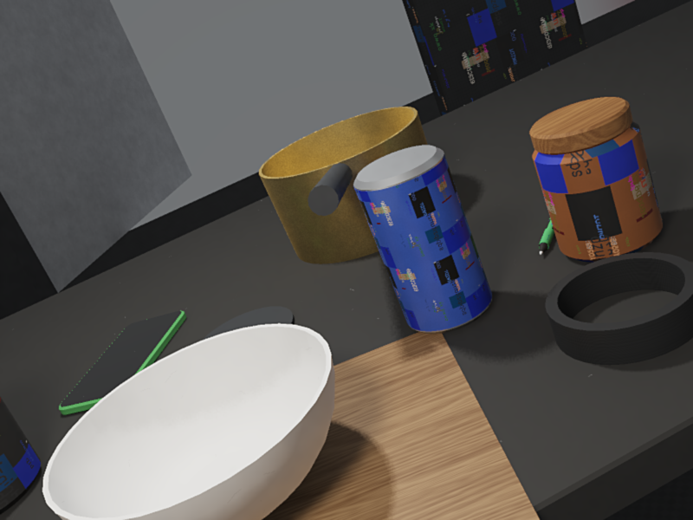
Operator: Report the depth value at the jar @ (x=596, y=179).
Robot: roughly 54.2 cm
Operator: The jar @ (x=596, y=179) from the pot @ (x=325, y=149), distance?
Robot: roughly 39.6 cm
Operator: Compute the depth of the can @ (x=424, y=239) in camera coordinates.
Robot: roughly 53.3 cm
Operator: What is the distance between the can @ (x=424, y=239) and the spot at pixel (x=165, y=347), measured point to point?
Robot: roughly 31.2 cm
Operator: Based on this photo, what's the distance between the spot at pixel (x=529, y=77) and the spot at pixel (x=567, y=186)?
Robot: roughly 63.1 cm
